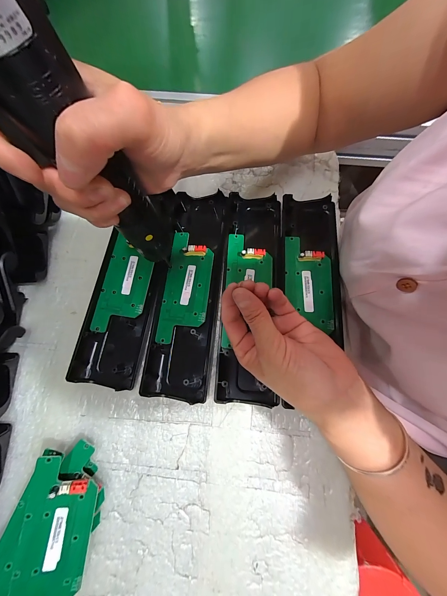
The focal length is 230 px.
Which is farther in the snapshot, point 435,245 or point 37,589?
point 37,589

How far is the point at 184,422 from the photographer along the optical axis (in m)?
0.244

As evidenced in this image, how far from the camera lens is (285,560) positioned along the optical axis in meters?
0.216

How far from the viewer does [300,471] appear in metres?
0.236

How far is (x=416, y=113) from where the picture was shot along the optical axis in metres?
0.204

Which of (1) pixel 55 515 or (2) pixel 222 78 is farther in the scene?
(2) pixel 222 78

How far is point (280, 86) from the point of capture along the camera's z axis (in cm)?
22.0

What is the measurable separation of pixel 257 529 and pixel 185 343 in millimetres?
189

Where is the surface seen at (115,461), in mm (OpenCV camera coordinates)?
(-113, 169, 235)

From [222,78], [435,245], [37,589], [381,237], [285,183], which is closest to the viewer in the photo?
[435,245]

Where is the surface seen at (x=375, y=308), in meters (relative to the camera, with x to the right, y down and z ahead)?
(0.123, 0.008, 0.192)

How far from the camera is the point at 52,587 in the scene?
19.7 cm

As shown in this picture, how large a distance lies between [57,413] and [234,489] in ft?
0.666

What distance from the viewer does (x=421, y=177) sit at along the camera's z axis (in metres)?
0.158

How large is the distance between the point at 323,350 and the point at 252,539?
0.645ft

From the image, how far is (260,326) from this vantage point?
17.5 centimetres

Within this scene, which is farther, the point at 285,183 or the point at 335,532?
the point at 285,183

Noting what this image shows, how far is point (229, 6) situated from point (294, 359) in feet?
3.130

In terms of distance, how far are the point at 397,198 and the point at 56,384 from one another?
36.7 centimetres

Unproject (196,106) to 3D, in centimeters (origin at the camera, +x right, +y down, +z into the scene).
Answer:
(-2.0, -13.6, 15.9)

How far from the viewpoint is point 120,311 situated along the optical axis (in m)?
0.260

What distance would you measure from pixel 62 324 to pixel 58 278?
60 millimetres

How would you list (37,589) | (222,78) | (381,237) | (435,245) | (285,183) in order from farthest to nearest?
(222,78), (285,183), (37,589), (381,237), (435,245)
